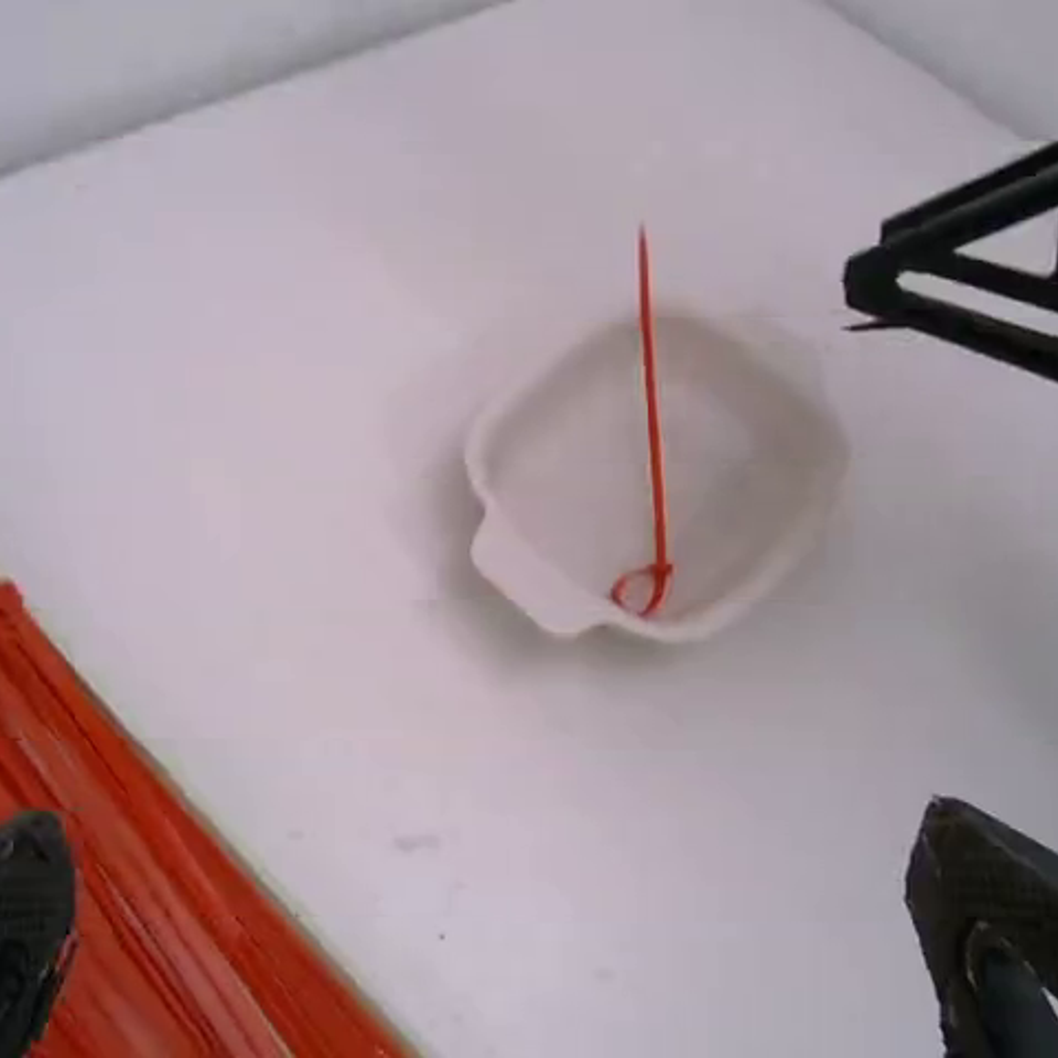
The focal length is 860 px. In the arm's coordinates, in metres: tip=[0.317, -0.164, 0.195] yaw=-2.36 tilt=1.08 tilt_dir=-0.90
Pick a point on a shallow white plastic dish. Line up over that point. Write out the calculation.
Shallow white plastic dish: at (505, 530)
Going straight down, the gripper lands at: (349, 1037)
Offset right in the image ≈ 0.043 m
Offset up in the image ≈ 0.176 m
Image right, in the arm's axes = (cos(yaw), sin(yaw)) = (cos(-2.36), sin(-2.36)) = (-0.710, -0.704)
Image up, in the arm's axes = (-sin(yaw), cos(yaw)) = (0.704, -0.710)
Move = offset right · image right + offset up · image up = 0.043 · (-0.710, -0.704) + 0.176 · (0.704, -0.710) = (0.093, -0.155) m
Goal = tip + move = (0.317, -0.164) + (0.093, -0.155) = (0.410, -0.319) m
Distance to move = √(0.093² + (-0.155)²) = 0.181 m
Lined up before the move (within 0.02 m)? 0.181 ≥ 0.02, so no
